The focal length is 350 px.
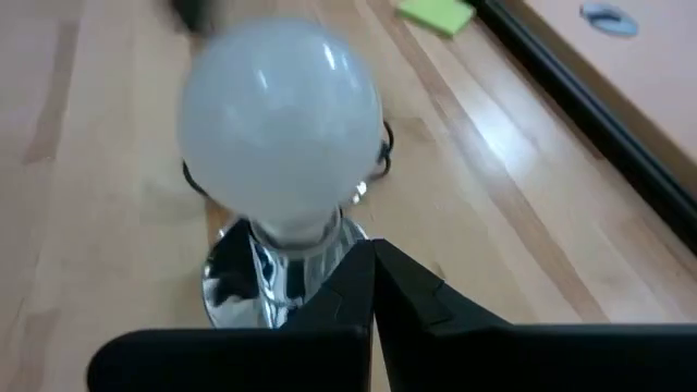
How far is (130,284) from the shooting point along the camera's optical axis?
19.8 cm

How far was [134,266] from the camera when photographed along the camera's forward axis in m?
0.204

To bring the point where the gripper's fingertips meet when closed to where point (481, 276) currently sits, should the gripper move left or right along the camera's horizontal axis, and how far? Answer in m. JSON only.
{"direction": "right", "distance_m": 0.076}

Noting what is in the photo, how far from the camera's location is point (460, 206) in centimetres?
26.0

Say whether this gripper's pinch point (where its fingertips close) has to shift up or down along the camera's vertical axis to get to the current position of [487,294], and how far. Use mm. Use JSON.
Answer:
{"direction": "down", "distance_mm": 44}

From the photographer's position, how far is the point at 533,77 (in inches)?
14.44

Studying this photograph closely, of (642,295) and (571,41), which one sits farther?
(571,41)

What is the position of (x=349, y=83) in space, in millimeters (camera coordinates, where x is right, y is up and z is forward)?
(0, 35, 111)

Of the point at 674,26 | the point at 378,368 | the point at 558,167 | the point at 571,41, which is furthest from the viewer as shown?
the point at 674,26

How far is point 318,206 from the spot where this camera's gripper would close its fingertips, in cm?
2.8

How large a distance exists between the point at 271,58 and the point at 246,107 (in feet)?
0.054

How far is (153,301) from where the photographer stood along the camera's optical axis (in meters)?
0.195

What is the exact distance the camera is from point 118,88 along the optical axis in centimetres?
28.0

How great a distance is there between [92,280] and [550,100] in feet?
1.310

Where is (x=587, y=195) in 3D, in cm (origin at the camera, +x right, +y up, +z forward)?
(19.2, 0.0, 28.4)

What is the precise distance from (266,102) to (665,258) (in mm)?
310

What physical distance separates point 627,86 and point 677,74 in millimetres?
87

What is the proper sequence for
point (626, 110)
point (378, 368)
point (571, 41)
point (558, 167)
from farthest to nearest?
point (571, 41) > point (626, 110) > point (558, 167) > point (378, 368)

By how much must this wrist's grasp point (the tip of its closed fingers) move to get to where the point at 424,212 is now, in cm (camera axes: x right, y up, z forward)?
(4.3, 0.7, 14.3)

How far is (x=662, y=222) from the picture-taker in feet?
0.912

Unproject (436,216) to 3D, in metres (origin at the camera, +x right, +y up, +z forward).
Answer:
(0.062, -0.014, 0.253)

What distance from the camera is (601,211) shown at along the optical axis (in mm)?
276

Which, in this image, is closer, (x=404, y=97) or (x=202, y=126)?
(x=202, y=126)

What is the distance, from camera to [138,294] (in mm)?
195

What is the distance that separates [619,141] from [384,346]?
0.322 metres

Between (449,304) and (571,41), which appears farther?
(571,41)

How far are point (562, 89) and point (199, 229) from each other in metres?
0.346
